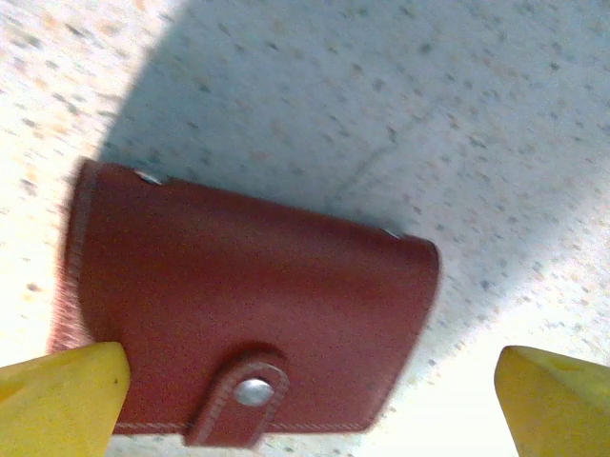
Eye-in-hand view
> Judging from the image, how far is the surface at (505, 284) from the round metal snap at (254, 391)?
4.6in.
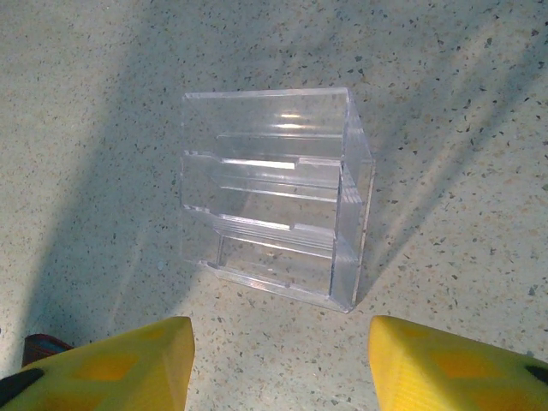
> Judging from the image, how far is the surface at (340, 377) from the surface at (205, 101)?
7.4in.
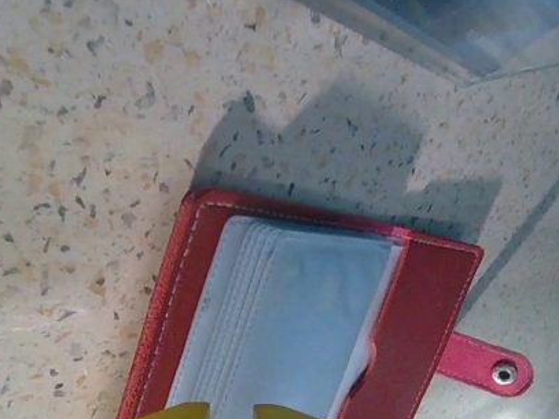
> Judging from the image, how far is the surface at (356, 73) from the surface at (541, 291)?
10.6in.
